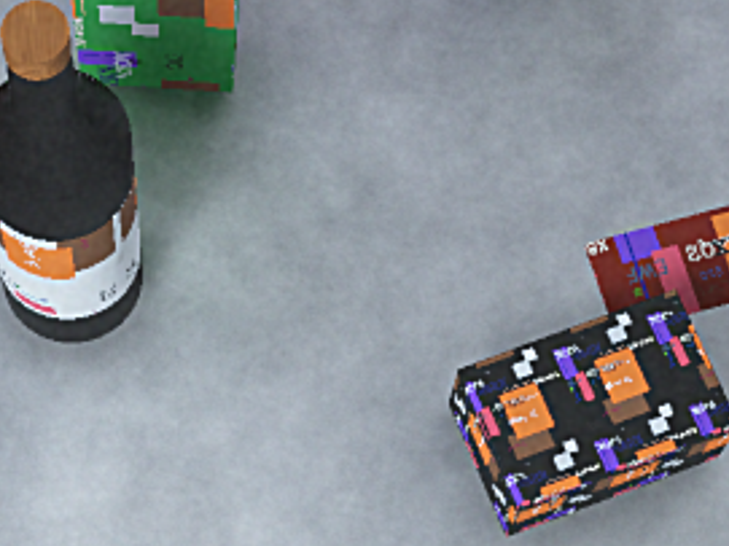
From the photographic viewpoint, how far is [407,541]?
1.322 metres

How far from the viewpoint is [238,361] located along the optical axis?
1.352 m

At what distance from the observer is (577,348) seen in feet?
4.272

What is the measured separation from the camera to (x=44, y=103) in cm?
111.6

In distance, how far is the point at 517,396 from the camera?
4.236 feet

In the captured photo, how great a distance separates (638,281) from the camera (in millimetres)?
1380

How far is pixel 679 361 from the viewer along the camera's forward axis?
130.3 cm

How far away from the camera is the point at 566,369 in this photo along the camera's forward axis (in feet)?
4.257

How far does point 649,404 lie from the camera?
1293 millimetres
